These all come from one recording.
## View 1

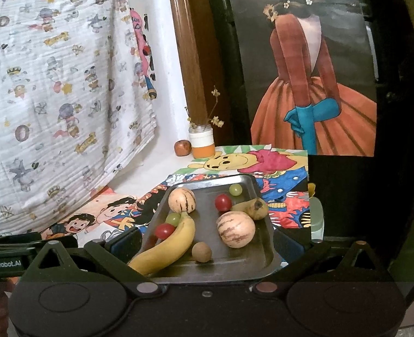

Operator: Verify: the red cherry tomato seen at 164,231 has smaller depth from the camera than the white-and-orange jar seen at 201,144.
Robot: yes
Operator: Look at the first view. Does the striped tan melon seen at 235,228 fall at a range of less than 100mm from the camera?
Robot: no
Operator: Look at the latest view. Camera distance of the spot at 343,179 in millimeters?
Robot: 799mm
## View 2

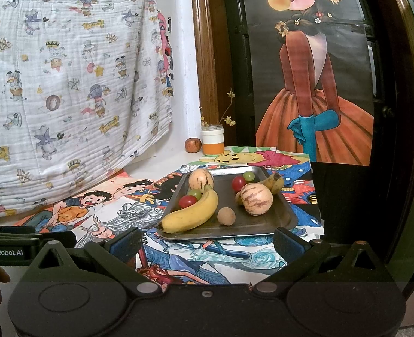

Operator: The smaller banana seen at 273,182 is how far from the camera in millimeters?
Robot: 307mm
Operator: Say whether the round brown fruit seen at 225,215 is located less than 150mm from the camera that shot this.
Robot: no
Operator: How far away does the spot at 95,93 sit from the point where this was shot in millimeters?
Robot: 426mm
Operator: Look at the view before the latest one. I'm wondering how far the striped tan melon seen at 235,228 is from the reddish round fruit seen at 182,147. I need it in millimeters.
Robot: 534mm
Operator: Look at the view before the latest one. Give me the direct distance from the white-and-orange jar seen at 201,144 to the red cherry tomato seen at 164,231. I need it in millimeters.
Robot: 413mm
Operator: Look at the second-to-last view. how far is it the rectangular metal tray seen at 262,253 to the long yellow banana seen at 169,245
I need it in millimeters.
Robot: 126mm
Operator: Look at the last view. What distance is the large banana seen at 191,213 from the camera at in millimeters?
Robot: 284mm
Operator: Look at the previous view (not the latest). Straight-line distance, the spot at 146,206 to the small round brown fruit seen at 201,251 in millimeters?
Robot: 227mm
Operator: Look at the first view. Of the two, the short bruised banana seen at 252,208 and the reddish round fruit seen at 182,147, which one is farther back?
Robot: the reddish round fruit
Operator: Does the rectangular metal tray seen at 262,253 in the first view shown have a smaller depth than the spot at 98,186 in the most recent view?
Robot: yes
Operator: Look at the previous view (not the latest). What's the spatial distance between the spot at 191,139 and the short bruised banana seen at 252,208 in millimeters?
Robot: 458mm
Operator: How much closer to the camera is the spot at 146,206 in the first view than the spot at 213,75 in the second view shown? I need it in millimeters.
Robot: 326mm
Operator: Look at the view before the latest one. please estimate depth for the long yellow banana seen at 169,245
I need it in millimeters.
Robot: 260mm
